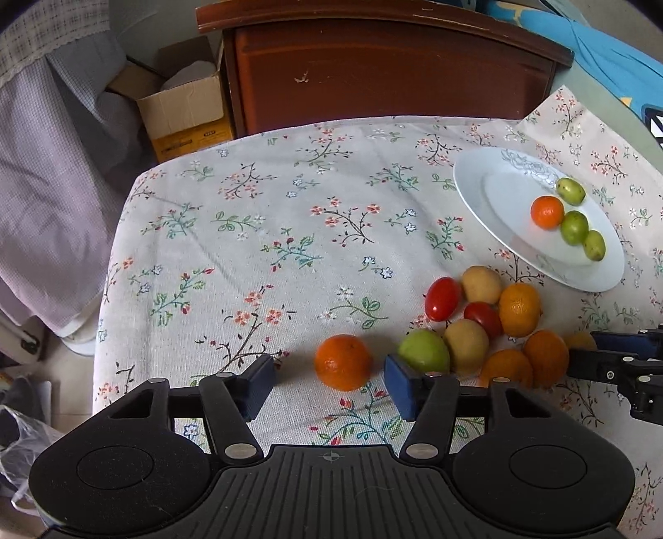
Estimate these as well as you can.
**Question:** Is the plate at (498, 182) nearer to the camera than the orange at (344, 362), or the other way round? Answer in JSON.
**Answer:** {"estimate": "orange"}

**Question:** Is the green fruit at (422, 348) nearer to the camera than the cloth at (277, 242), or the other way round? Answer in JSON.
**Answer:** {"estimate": "green fruit"}

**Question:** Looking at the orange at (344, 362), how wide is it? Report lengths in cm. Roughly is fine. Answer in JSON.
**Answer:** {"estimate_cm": 3}

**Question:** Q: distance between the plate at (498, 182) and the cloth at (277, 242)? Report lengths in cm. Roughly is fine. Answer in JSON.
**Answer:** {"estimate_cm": 23}

